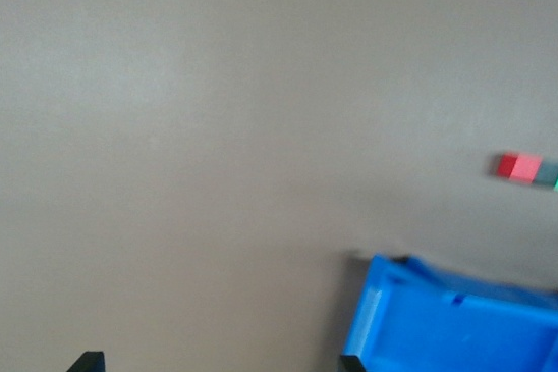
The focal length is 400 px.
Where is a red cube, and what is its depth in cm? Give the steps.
Position in the image: (517, 166)
Edge pixels: (516, 182), (521, 154)
Span in pixels = √((521 − 516)² + (182 − 154)²) = 28 px
Real span ≈ 4.1 cm
Depth = focal length × real span / span in pixels = 400 × 4.1 / 28 = 58.6 cm
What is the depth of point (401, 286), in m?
0.646
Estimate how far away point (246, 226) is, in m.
0.630
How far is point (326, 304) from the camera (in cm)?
65.7
